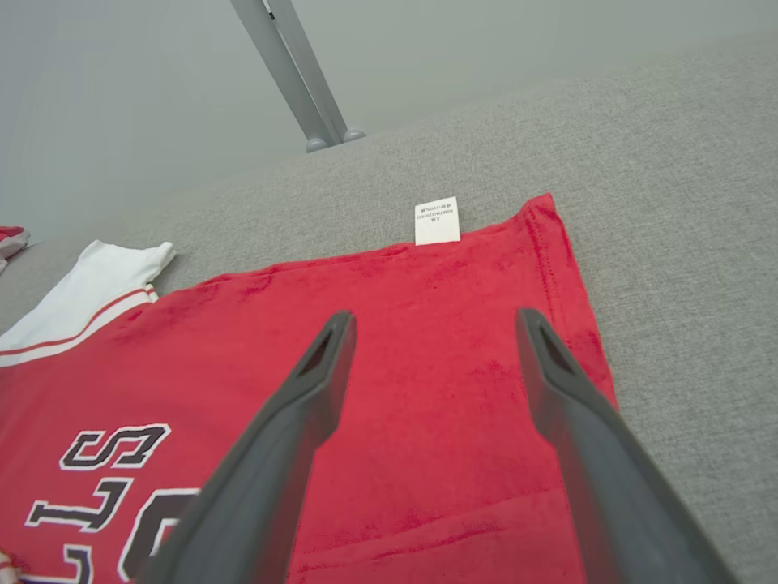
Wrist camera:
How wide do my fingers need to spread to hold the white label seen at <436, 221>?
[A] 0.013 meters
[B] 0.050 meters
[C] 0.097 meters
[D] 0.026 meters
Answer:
D
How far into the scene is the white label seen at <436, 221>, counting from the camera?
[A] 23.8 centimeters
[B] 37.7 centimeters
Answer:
A
